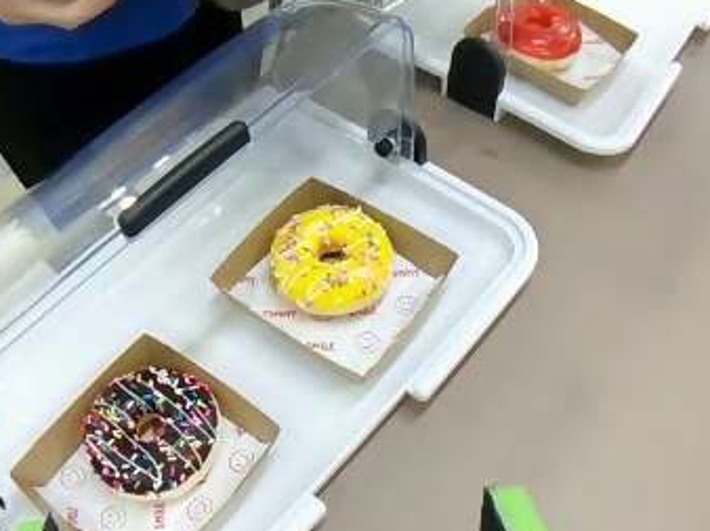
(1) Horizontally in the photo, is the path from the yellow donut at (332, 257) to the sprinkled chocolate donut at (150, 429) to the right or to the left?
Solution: left
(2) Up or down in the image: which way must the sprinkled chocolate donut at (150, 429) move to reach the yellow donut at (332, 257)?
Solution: up
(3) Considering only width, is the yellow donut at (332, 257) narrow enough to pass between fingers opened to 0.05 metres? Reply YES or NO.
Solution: NO
